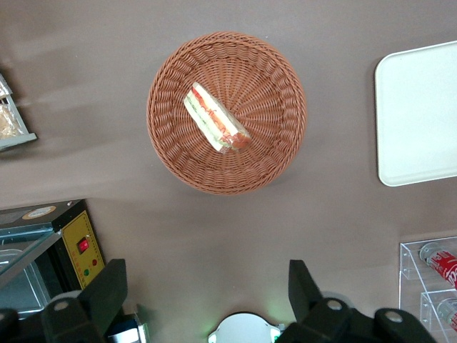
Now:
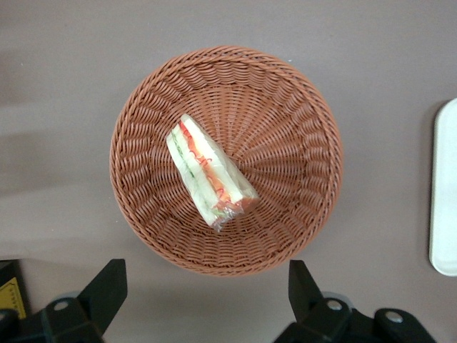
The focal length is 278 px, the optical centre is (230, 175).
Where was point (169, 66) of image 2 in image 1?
[182, 49]
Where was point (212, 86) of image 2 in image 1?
[212, 60]
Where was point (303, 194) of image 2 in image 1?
[283, 134]
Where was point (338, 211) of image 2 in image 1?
[310, 146]
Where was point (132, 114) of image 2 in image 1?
[159, 85]
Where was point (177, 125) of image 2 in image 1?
[190, 90]
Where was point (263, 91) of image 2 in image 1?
[249, 61]
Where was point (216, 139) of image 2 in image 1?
[218, 98]
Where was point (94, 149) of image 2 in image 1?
[132, 113]
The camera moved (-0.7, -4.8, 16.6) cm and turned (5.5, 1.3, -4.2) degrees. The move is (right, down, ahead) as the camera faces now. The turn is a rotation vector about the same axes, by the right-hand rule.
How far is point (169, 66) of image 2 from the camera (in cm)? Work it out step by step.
In image 1: (182, 49)
Lens distortion: small
Without the rotation = (182, 49) rotated by (-5.5, -1.3, 4.2) degrees = (186, 76)
Parallax in x = 186 - 169 = 17 px
Pixels from centre = 186 - 230 = -44 px
Depth = (focal length * move right - pixels from centre * move ahead) / parallax = (278 * (-0.7) - (-44) * 16.6) / 17 = (-194.6 - (-730.4)) / 17 = 535.8 / 17 = 31.5 cm
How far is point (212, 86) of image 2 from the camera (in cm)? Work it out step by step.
In image 1: (212, 60)
Lens distortion: small
Without the rotation = (212, 60) rotated by (-5.5, -1.3, 4.2) degrees = (214, 89)
Parallax in y = 89 - 86 = 3 px, too small to triangulate
Depth by eye ~ 36.8 cm
